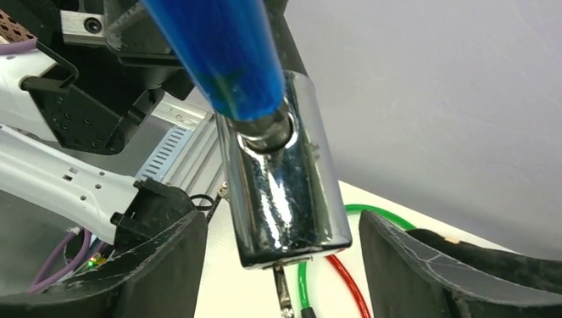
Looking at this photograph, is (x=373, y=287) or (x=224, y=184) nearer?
(x=373, y=287)

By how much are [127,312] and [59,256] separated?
47.3 cm

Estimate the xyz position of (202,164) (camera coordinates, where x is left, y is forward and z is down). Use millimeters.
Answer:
(133, 623, 11)

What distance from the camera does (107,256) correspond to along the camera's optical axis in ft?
1.591

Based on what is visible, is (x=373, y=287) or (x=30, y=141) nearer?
(x=373, y=287)

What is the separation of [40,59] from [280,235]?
27.1 centimetres

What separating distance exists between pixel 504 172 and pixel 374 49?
31.5 cm

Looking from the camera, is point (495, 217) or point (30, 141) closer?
point (30, 141)

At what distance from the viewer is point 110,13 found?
0.126 meters

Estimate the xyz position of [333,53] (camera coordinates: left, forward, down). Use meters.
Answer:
(-0.079, 0.556, -0.157)

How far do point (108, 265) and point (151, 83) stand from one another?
0.173 metres

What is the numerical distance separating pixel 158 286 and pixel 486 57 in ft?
1.760

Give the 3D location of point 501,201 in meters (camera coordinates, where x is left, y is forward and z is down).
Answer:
(-0.404, 0.656, 0.078)

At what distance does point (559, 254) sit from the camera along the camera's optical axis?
70.2 cm

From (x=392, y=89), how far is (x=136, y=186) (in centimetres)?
39.5

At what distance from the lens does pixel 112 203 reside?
14.67 inches

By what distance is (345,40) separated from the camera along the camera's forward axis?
1.757 ft

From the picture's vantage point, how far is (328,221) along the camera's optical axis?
0.080m

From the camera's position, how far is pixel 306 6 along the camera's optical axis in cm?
52.0

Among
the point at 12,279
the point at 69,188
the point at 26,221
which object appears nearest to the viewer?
the point at 69,188

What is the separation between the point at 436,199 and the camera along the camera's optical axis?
2.287 ft

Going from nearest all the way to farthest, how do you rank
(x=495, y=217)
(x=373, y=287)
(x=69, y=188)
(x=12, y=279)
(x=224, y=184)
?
(x=373, y=287) < (x=69, y=188) < (x=12, y=279) < (x=224, y=184) < (x=495, y=217)

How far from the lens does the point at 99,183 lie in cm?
37.8
